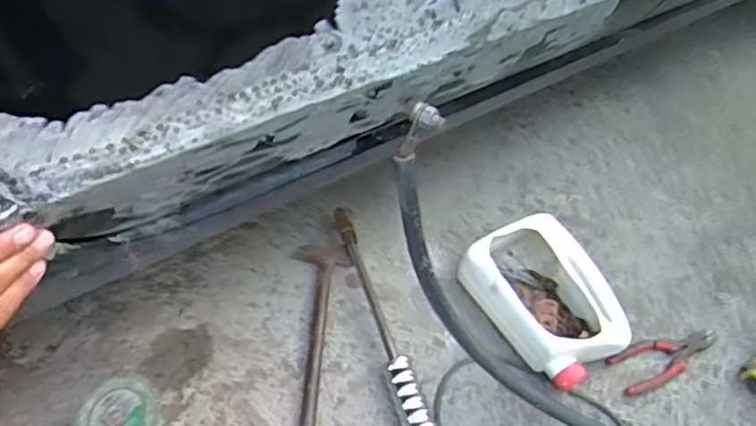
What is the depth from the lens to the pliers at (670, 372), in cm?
89.6
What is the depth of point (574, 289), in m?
0.856
